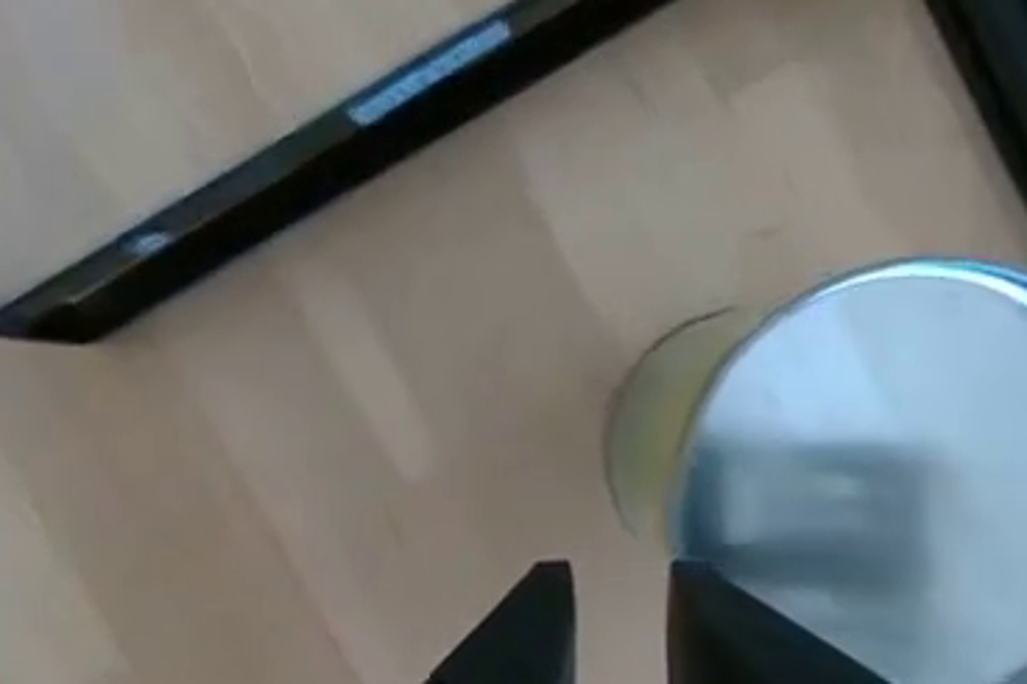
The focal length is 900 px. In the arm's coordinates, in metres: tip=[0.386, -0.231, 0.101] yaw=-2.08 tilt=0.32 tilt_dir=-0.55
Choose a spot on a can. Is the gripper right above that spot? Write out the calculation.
Can: pixel (925, 495)
Going straight down, the gripper lands at: (555, 518)
Error right in the image ~ 0.042 m
Error up in the image ~ 0.013 m
Image right, in the arm's axes = (cos(yaw), sin(yaw)) = (cos(-2.08), sin(-2.08)) = (-0.487, -0.873)
Image up, in the arm's axes = (-sin(yaw), cos(yaw)) = (0.873, -0.487)
Move = error right * image right + error up * image up = 0.042 * (-0.487, -0.873) + 0.013 * (0.873, -0.487) = (-0.009, -0.043) m
Goal = tip + move = (0.386, -0.231) + (-0.009, -0.043) = (0.377, -0.274) m
Length of the move = sqrt((-0.009)**2 + (-0.043)**2) = 0.044 m
Lined up (within 0.02 m)? 0.044 >= 0.02, so no
